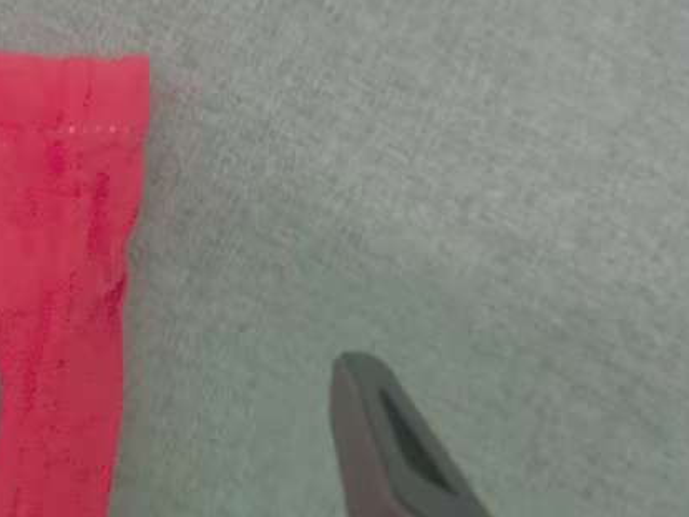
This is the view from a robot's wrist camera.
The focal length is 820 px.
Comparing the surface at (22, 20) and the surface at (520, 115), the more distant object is the surface at (520, 115).
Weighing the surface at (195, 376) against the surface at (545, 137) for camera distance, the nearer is the surface at (195, 376).
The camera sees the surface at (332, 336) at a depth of 17.7 cm.
